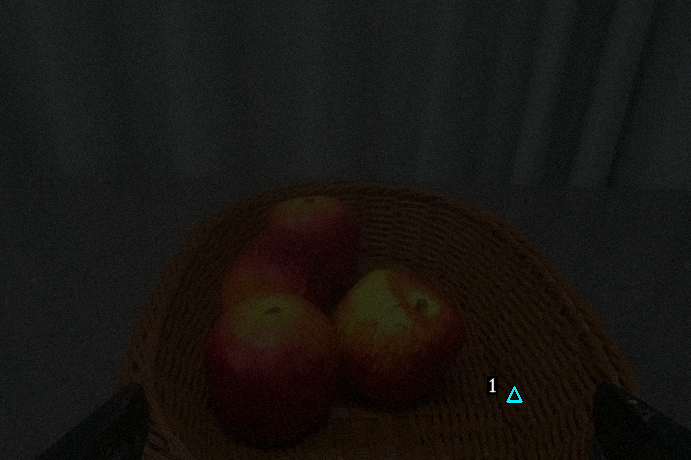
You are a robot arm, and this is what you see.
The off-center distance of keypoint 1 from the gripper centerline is 10.1 centimetres to the right.
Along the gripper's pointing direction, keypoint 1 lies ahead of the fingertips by 14.2 centimetres.
